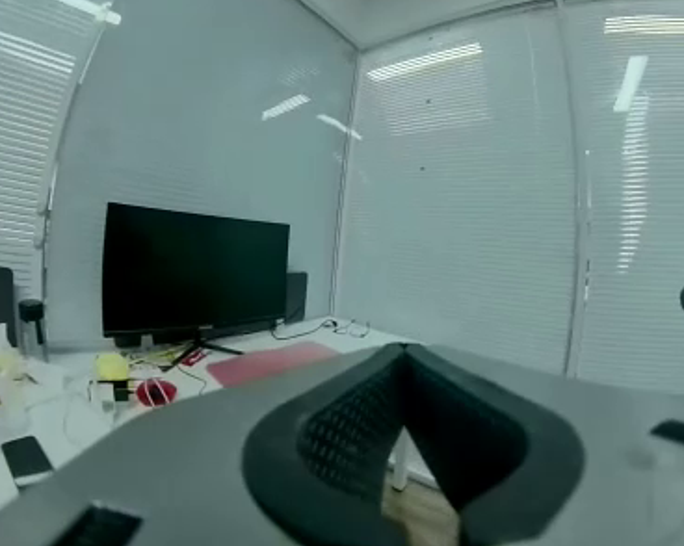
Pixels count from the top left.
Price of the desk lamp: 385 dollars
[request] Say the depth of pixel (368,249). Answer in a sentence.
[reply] The estimated depth of pixel (368,249) from the camera is 143.7 centimeters.
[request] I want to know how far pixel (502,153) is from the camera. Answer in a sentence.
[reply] Pixel (502,153) is at a depth of 95.7 centimeters.
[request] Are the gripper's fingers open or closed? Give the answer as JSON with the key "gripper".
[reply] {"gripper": "closed"}
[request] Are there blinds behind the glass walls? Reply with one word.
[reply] Yes
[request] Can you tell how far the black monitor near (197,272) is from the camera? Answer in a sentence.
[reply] The camera sees the black monitor near (197,272) at a depth of 88.2 centimeters.
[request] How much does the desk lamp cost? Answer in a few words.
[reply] 385 dollars
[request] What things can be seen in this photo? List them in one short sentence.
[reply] There is a black screen on a stand, a white desk with a pinkish-red mat, a phone-like dark object, a yellow object, a red object, some cables, and glass walls with blinds.
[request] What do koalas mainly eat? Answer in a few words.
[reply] Eucalyptus leaves
